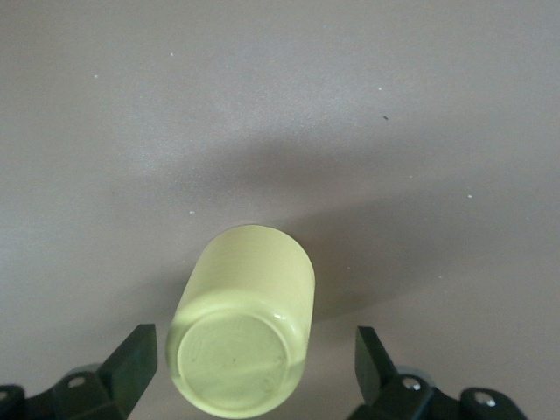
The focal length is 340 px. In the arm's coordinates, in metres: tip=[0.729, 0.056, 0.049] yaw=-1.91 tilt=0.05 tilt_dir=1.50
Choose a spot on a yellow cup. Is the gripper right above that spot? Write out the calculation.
Yellow cup: pixel (238, 339)
Where the gripper would land: (259, 334)
Gap right in the picture ≈ -0.004 m
Gap up in the picture ≈ 0.015 m
Picture right, in the arm's axes = (cos(yaw), sin(yaw)) = (cos(-1.91), sin(-1.91)) = (-0.333, -0.943)
Picture up, in the arm's axes = (-sin(yaw), cos(yaw)) = (0.943, -0.333)
Move = gap right × picture right + gap up × picture up = -0.004 × (-0.333, -0.943) + 0.015 × (0.943, -0.333) = (0.015, -0.001) m
Goal = tip + move = (0.729, 0.056) + (0.015, -0.001) = (0.744, 0.055) m
Length of the move = √(0.015² + (-0.001)²) = 0.015 m
Lined up (within 0.02 m)? 0.015 < 0.02, so yes
